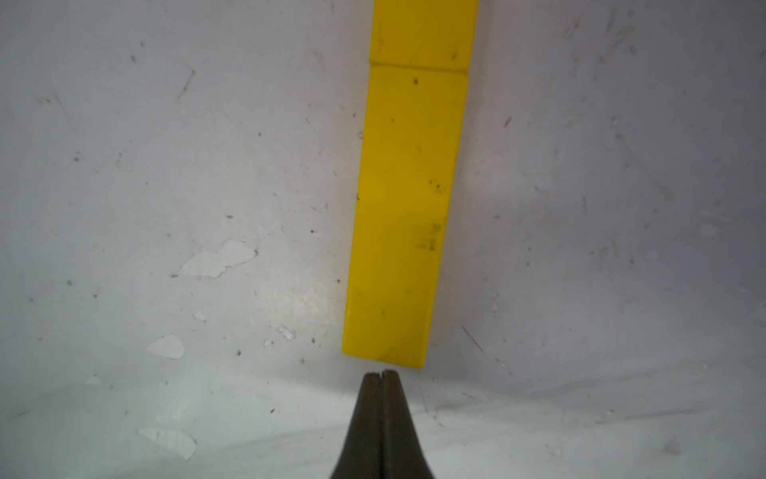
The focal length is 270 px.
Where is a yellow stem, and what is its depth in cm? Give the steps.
Location: (405, 206)
Opposite edges: (359, 173), (452, 184)
Size in the image = √((452 - 359)² + (184 - 173)²) = 94 px
True size ≈ 3.0 cm
Distance from the camera = focal length · true size / size in the image = 270 · 3.0 / 94 = 8.6 cm
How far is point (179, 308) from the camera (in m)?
0.117
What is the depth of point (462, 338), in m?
0.107
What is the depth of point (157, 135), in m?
0.107
